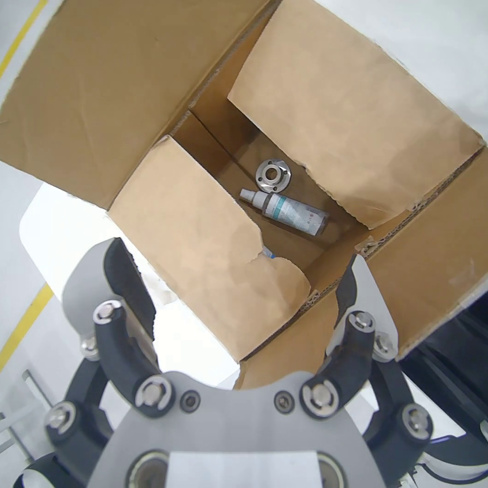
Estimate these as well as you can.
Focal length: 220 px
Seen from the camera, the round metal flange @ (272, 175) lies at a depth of 36.6 cm.
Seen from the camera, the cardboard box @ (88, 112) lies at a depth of 19.9 cm.
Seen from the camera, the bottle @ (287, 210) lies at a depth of 33.0 cm.
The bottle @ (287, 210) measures 3.8 cm across.
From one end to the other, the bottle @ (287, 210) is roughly 14.0 cm.
